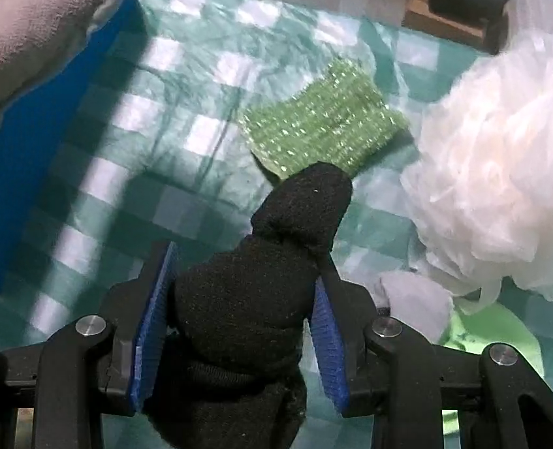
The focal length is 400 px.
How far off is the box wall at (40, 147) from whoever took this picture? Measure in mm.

280

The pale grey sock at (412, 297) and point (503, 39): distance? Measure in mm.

1110

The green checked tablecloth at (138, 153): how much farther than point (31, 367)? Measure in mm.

227

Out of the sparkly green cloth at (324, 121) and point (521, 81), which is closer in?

point (521, 81)

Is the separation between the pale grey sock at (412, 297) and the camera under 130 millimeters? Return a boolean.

False

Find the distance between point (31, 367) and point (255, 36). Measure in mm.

304

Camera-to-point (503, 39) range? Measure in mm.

965

